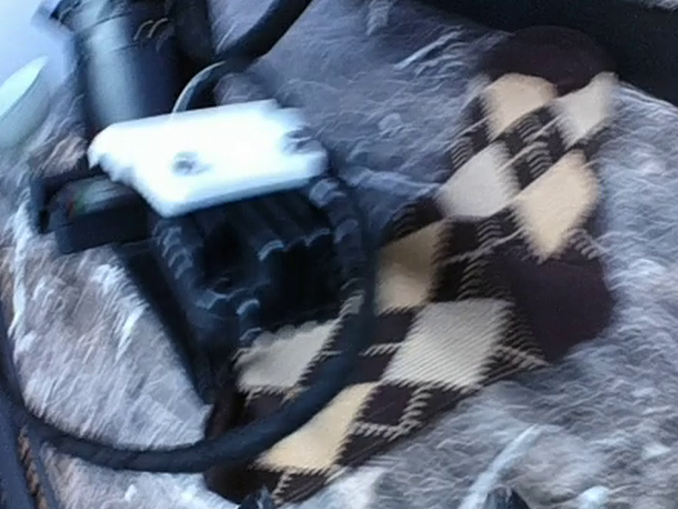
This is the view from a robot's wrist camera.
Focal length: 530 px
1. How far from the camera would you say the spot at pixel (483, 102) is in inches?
Roughly 10.1 inches.
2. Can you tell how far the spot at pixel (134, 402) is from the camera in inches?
Roughly 9.1 inches.
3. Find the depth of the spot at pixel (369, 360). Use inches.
Roughly 7.7 inches.
